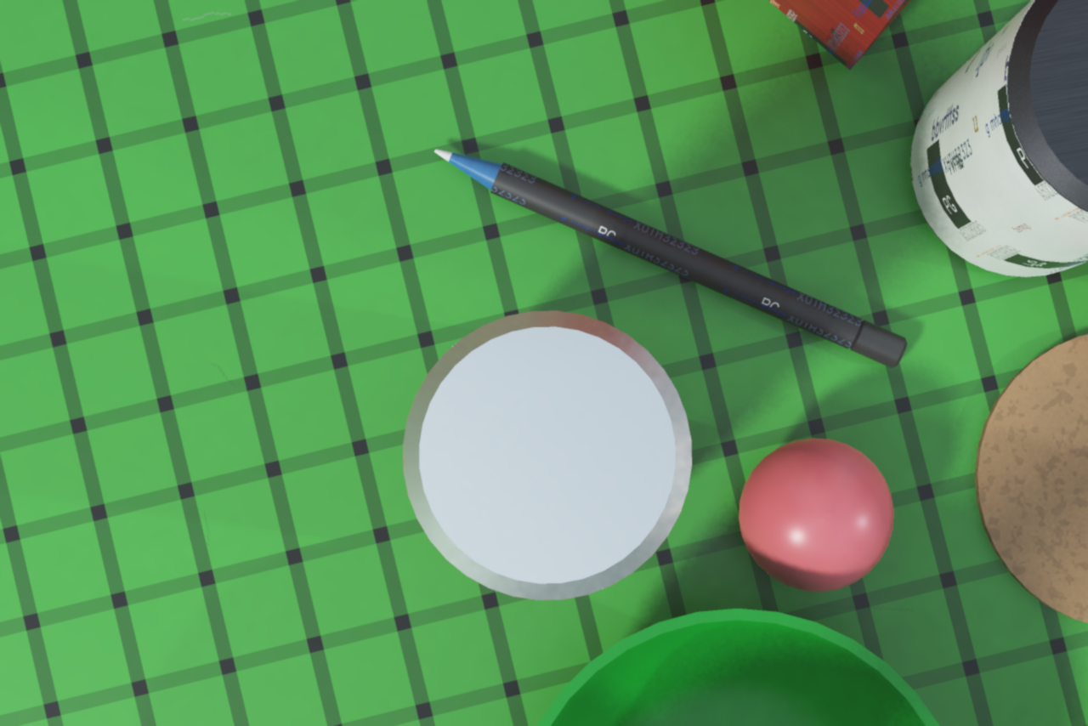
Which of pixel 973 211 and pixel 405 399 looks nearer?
pixel 973 211

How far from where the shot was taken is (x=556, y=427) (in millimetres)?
417

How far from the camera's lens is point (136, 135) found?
0.543 metres

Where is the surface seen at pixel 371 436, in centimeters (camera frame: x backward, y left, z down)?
(-53.9, 5.0, 2.1)

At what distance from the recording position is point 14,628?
21.09 inches

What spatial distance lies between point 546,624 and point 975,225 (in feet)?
0.545

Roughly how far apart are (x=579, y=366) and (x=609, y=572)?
1.85 inches

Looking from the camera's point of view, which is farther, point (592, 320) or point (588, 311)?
point (588, 311)

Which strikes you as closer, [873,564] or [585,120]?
[873,564]

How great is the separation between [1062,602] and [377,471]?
202 millimetres

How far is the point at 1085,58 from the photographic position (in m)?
0.421

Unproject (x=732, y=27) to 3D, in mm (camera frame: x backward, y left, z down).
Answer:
(-545, -56, -99)

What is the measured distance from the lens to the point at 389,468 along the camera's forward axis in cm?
53.8

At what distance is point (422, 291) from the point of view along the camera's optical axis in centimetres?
54.1

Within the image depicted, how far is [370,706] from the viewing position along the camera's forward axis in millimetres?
534

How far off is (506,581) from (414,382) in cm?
13.4

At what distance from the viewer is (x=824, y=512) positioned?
494mm
